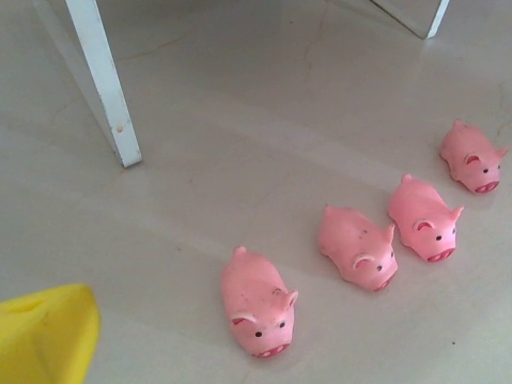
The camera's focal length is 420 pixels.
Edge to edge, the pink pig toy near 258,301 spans 31 millimeters.
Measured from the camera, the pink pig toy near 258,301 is 189 millimeters away.
